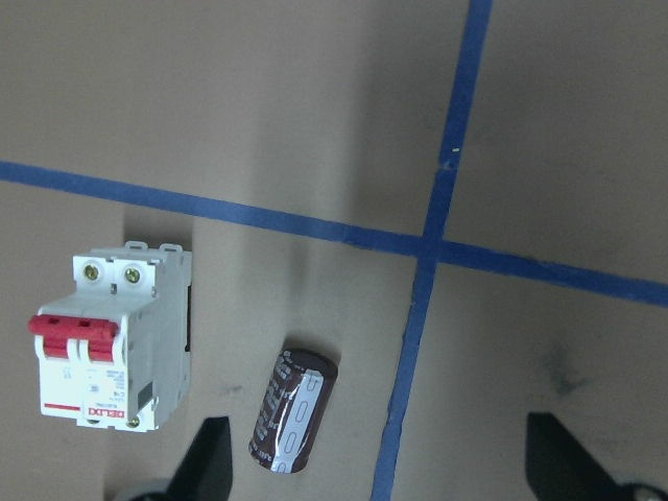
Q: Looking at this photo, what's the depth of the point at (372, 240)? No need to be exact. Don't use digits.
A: Twenty-four centimetres.
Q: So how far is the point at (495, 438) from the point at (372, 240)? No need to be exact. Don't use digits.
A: Twelve centimetres.
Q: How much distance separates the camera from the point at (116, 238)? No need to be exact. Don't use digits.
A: Twenty-four centimetres.
